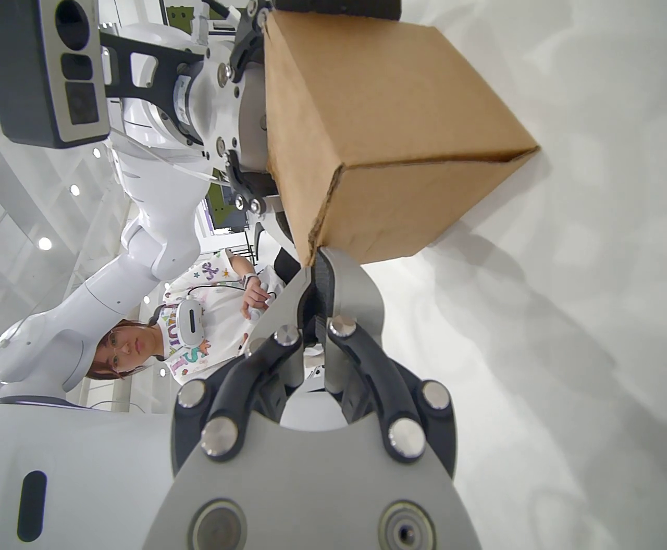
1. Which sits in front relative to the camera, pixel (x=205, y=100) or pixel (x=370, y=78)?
pixel (x=370, y=78)
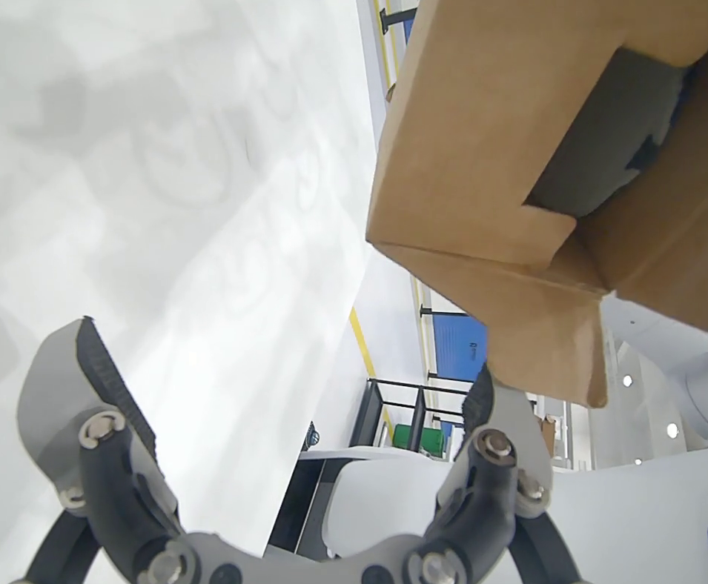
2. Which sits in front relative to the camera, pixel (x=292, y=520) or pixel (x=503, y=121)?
pixel (x=503, y=121)
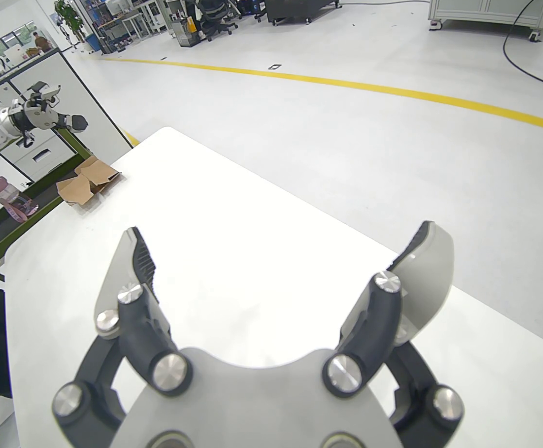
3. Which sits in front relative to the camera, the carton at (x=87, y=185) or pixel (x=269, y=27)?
the carton at (x=87, y=185)
